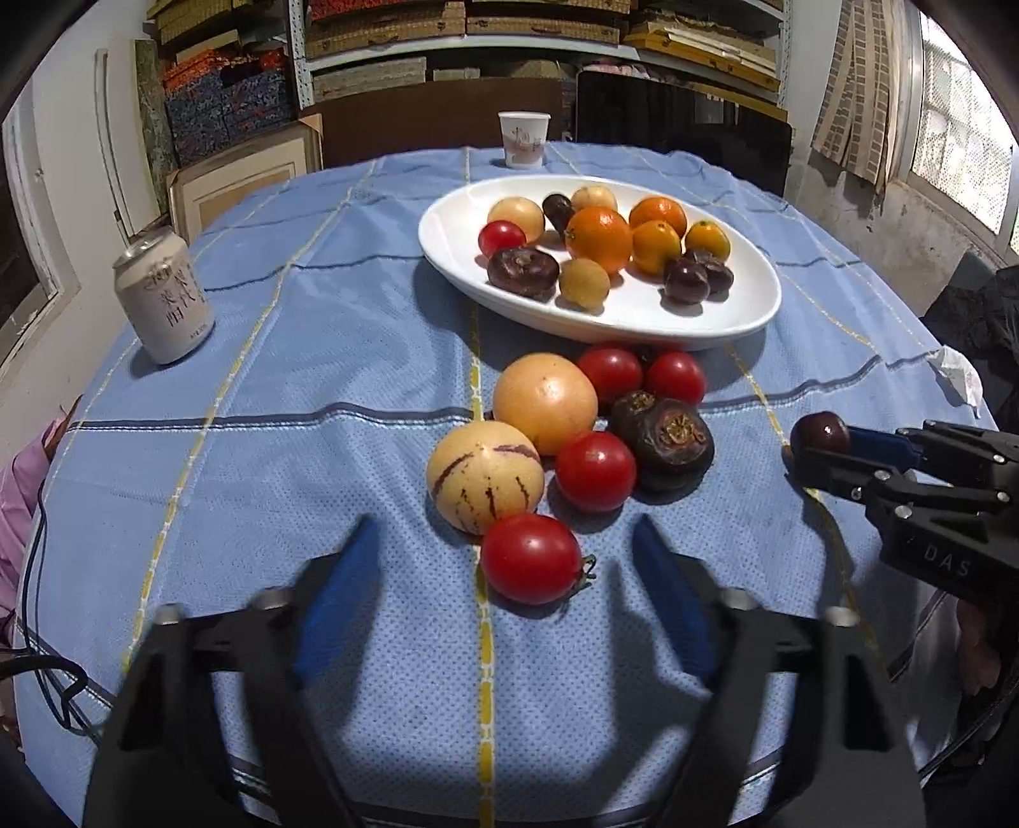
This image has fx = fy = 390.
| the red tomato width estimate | 30mm |
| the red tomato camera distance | 109mm |
